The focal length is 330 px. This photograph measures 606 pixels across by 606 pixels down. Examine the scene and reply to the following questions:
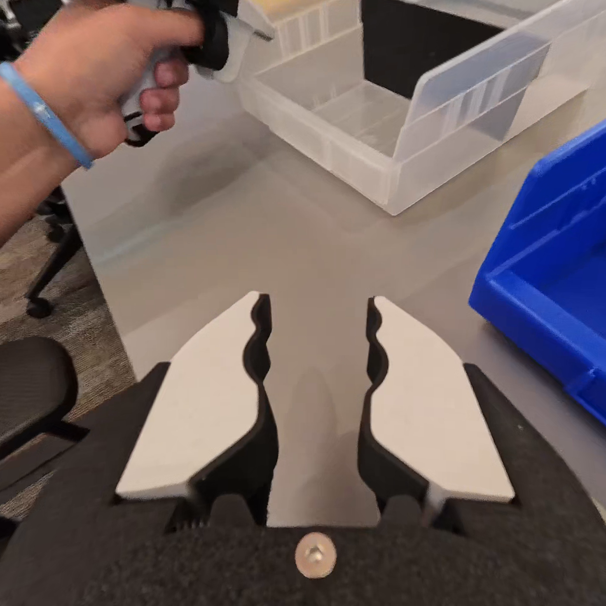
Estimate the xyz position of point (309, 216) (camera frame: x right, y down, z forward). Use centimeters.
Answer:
(0.7, -7.1, 28.4)

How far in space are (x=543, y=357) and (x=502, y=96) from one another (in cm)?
19.6

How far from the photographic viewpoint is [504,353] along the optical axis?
0.190 metres

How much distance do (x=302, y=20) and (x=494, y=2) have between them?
0.214m

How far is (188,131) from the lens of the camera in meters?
0.392

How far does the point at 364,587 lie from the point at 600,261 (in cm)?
26.5

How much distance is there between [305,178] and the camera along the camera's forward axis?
0.314 metres

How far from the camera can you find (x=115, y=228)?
312 mm

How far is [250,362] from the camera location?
9.2 cm

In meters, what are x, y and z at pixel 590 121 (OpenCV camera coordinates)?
(0.263, -0.164, 0.301)

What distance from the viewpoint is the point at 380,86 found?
38.4 cm

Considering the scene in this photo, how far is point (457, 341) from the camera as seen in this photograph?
0.652 feet

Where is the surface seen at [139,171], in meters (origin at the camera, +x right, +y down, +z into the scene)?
(-0.165, -0.131, 0.358)

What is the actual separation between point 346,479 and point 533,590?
0.440 feet

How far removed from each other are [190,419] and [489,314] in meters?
0.160

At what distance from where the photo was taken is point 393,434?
69 mm

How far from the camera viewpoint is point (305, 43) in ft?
1.120

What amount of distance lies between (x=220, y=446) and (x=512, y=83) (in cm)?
29.9
